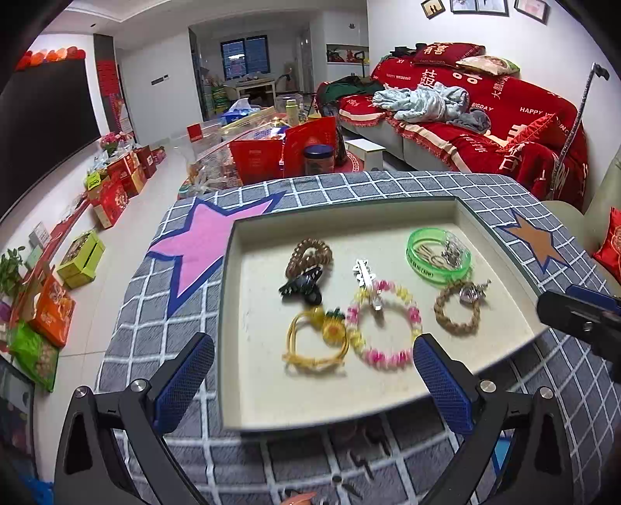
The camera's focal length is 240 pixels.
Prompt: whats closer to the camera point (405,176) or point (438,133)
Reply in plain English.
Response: Between point (405,176) and point (438,133), the one closer to the camera is point (405,176).

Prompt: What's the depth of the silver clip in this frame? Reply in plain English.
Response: Seen from the camera, the silver clip lies at a depth of 213 mm.

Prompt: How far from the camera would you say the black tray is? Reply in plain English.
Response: I don't see the black tray anywhere in the frame.

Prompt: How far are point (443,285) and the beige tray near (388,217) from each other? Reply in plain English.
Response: Straight-line distance, point (443,285) to the beige tray near (388,217): 106 mm.

